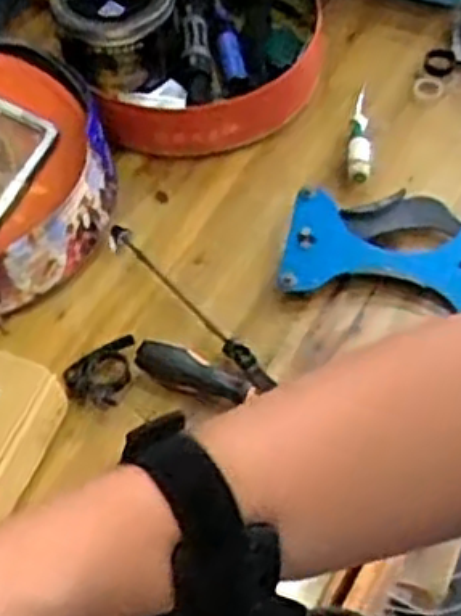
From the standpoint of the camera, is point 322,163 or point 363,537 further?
point 322,163

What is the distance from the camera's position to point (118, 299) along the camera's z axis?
0.877 m

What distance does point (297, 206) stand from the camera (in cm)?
88.3

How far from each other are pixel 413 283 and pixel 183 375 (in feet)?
0.738

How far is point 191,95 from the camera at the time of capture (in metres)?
1.027

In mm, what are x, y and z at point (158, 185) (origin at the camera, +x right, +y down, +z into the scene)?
(-72, -122, 955)

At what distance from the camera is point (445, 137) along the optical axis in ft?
3.299

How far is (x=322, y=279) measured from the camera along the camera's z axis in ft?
2.808

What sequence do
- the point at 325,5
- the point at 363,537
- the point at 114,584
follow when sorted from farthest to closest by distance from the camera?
the point at 325,5, the point at 363,537, the point at 114,584

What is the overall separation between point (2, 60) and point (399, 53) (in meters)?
0.443

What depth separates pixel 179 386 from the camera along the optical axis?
81.7cm

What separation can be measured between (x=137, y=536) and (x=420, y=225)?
663 mm

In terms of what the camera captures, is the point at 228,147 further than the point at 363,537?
Yes

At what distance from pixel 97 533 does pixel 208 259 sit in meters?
0.613

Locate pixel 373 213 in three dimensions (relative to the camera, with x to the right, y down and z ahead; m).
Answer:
(0.135, -0.090, 0.908)

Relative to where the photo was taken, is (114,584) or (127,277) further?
(127,277)

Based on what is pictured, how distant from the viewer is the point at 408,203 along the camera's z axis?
91.9cm

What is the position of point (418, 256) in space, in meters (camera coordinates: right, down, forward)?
(0.174, -0.048, 0.887)

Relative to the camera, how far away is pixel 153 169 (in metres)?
0.968

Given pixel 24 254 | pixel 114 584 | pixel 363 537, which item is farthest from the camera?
pixel 24 254

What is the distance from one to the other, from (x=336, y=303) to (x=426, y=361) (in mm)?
507

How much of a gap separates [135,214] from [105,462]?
25.4 centimetres

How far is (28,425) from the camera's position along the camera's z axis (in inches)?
30.35
